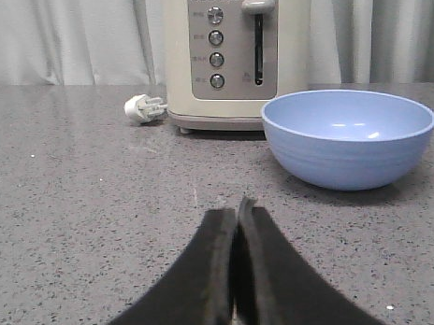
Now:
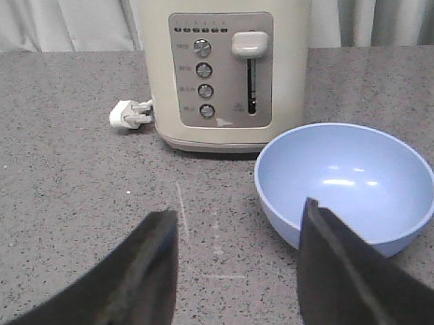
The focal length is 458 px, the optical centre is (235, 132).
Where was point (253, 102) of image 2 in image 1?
[260, 72]
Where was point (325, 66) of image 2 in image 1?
hidden
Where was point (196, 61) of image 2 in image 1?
[210, 29]
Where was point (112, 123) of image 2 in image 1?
[127, 112]
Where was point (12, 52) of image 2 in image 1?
[37, 84]
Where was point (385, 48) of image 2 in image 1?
[384, 83]
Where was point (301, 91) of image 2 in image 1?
[304, 69]
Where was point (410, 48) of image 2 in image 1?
[406, 83]
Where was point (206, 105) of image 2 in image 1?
[216, 75]
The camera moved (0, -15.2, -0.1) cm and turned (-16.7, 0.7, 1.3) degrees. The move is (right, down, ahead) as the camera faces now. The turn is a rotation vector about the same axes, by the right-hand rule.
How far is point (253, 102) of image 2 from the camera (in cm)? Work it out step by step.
Same point in image 1: (260, 72)
Lens distortion: small
With the camera's turn undone = (260, 72) rotated by (16.7, -0.7, -1.3) degrees = (253, -74)
Shift in y = -74 − 102 = -176 px
Pixels from centre = -74 − 132 = -206 px
Depth = (focal length × move down − pixels from centre × move ahead) ÷ shift = (458 × (-15.2) − (-206) × (-0.1)) ÷ (-176) = (-6961.6 − 20.6) ÷ (-176) = -6982.2 ÷ (-176) = 39.7 cm
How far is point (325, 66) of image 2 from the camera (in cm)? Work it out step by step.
Same point in image 1: hidden, so can't triangulate
Depth by eye ≈ 59.4 cm
